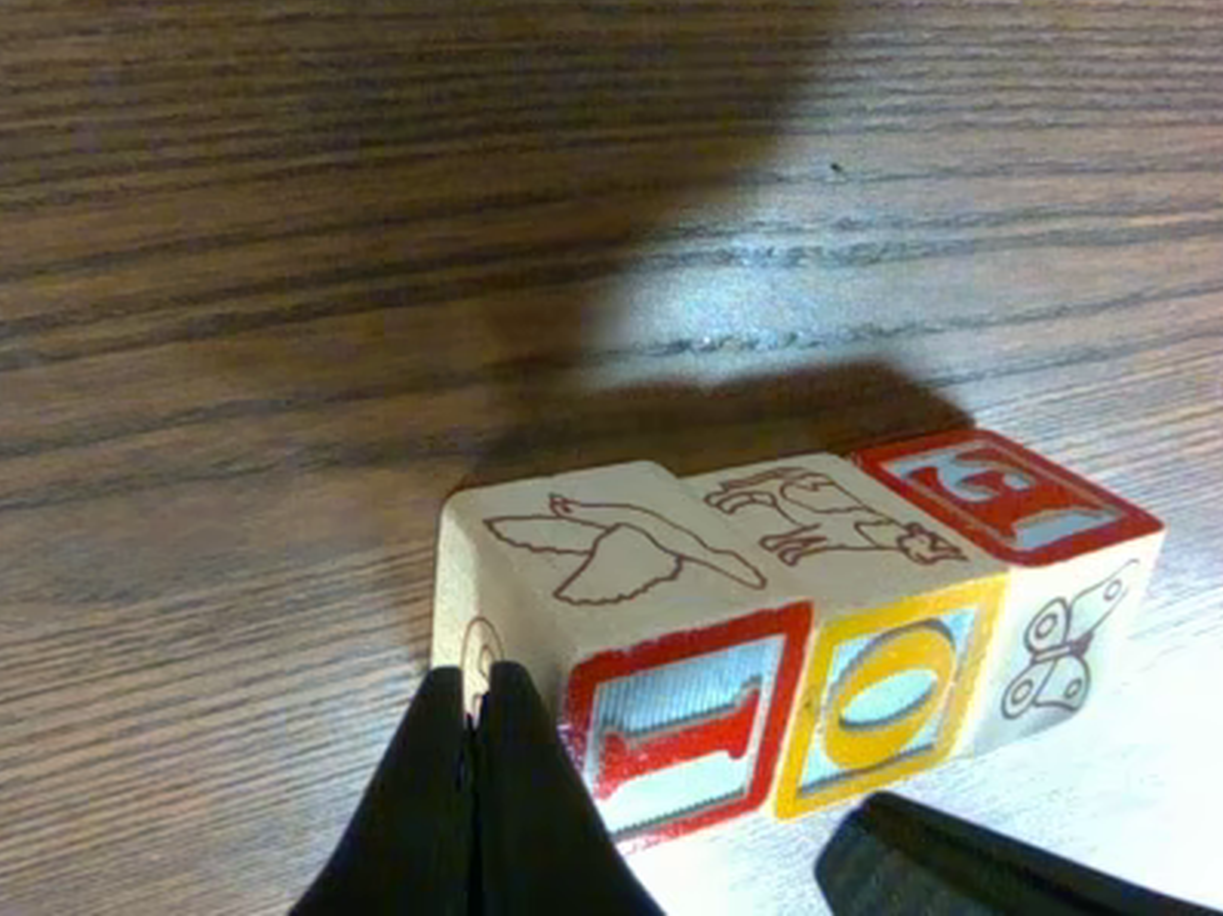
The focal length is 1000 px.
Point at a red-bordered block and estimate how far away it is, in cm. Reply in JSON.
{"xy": [677, 702], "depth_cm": 10.0}
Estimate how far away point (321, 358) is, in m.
0.10
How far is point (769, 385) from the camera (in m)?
0.13
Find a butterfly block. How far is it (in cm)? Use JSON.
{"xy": [1073, 542], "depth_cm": 12.5}
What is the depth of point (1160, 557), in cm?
19.4
